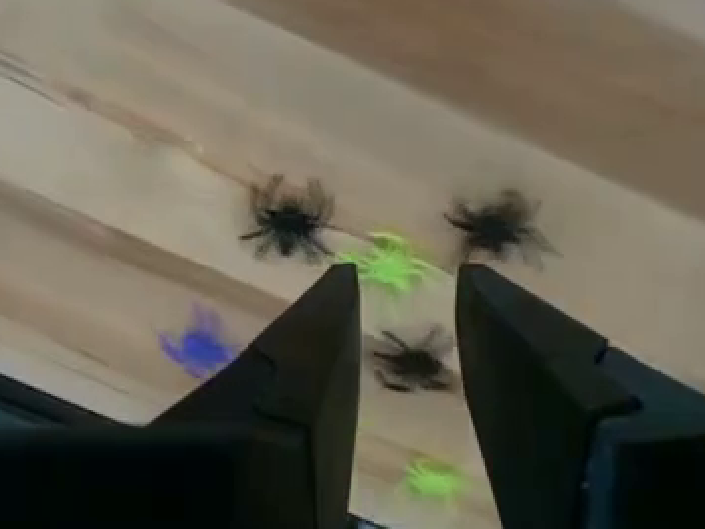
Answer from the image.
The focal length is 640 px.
The horizontal offset in the image from the tool tip to the black spider at (x=292, y=216) is 3.2 cm to the left.
The Euclidean distance from the gripper fingertips to the purple spider at (x=199, y=349) is 15.4 cm.
With respect to the gripper tips, the lateral displacement of the green spider at (x=432, y=478) is 2.0 cm to the right.
Measured along the approach axis, the fingertips are short of the black spider at (x=292, y=216) by 9.2 cm.
